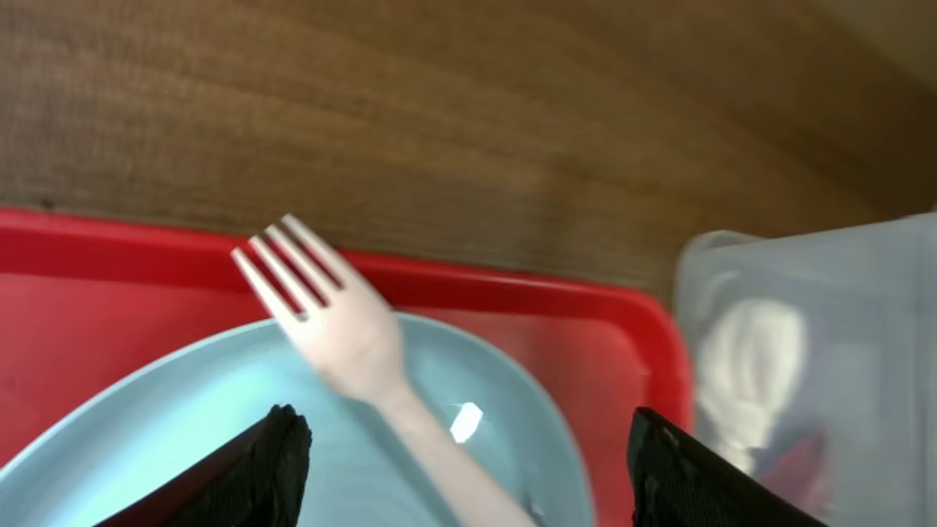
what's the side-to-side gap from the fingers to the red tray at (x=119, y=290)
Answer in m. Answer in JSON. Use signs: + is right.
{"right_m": -0.088}

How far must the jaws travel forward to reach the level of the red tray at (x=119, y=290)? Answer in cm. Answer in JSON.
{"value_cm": 3.4}

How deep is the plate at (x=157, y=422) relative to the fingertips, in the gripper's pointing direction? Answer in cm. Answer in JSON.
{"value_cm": 1.9}

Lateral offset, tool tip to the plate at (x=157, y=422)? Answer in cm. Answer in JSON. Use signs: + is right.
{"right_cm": -7.9}

